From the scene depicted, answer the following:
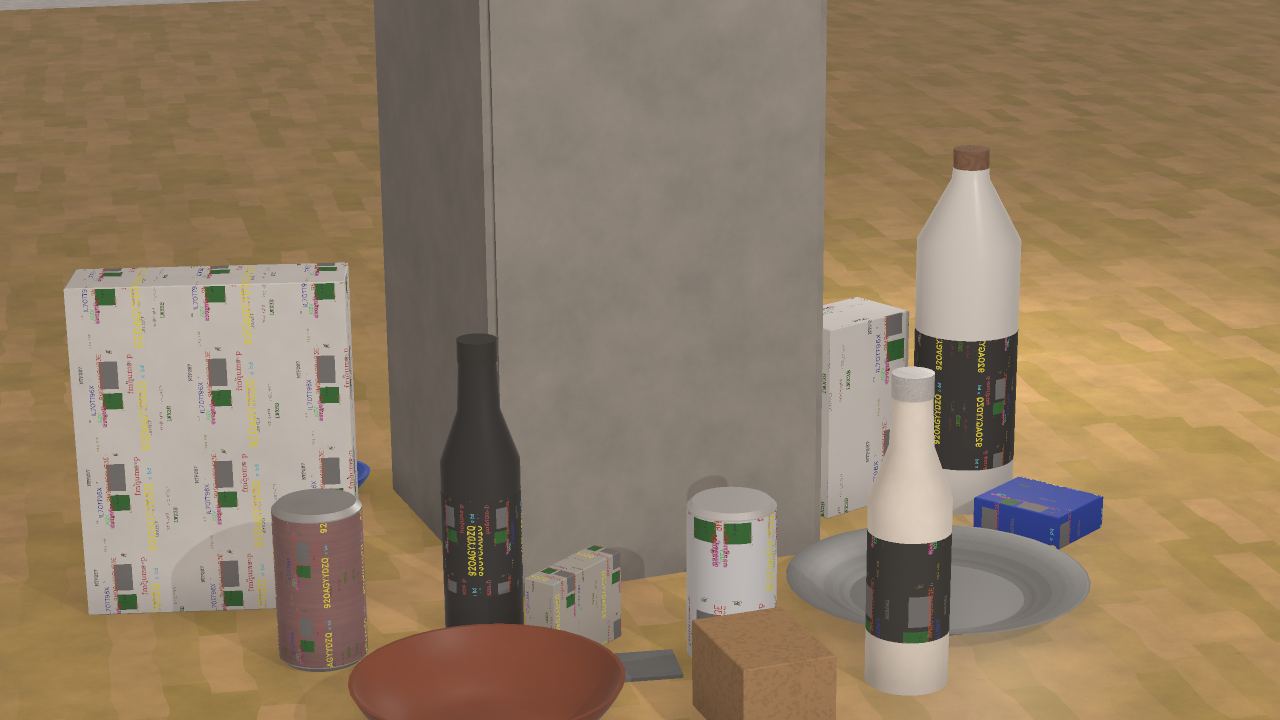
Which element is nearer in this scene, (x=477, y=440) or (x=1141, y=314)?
(x=477, y=440)

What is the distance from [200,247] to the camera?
3.06m

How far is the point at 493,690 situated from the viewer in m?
1.73

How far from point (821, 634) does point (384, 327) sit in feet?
3.20

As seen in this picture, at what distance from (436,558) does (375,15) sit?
459 millimetres

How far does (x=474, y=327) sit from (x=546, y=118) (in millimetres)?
177

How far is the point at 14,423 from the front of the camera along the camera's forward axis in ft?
7.75

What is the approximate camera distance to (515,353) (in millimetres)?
1862

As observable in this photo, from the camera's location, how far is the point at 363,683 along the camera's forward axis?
1.68 metres

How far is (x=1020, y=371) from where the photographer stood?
2503 millimetres

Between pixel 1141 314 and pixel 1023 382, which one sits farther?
pixel 1141 314

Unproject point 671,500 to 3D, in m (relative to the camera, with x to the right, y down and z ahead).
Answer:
(0.025, 0.112, 1.947)

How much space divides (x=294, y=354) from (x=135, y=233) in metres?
1.36

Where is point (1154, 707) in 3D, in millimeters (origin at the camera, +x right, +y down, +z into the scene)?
(361, 244, 1709)

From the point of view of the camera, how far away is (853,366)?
6.775ft

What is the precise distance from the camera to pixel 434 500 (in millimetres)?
2046

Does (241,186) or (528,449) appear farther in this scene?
(241,186)
